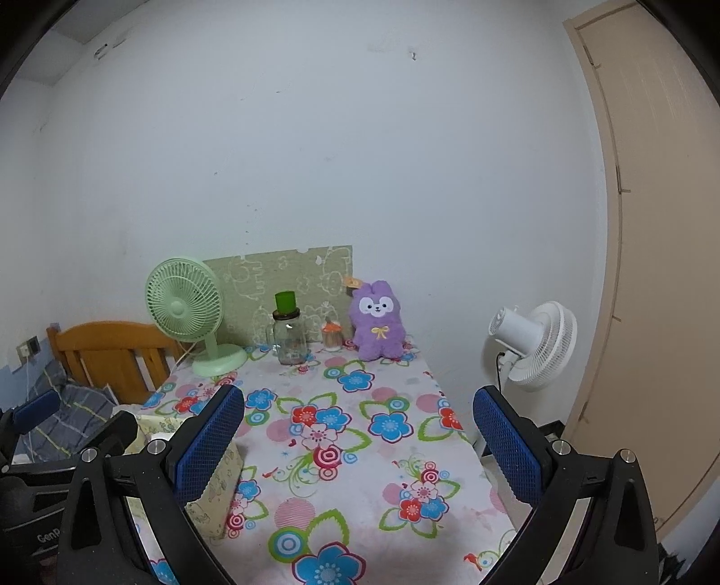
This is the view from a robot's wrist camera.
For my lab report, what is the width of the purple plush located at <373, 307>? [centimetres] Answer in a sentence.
The breadth of the purple plush located at <373, 307> is about 12.5 cm.
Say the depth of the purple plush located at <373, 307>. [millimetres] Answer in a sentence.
Looking through the camera, the purple plush located at <373, 307> is about 735 mm away.
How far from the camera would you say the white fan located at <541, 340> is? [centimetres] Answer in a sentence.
The camera is separated from the white fan located at <541, 340> by 67.7 cm.
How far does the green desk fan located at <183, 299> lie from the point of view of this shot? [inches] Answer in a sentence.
From the viewpoint of this photo, the green desk fan located at <183, 299> is 21.6 in away.
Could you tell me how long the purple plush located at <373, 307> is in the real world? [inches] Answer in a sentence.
The object referred to as the purple plush located at <373, 307> is roughly 8.0 in long.
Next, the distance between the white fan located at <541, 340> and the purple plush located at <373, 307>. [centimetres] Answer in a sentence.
The distance separating the white fan located at <541, 340> and the purple plush located at <373, 307> is roughly 50.4 cm.
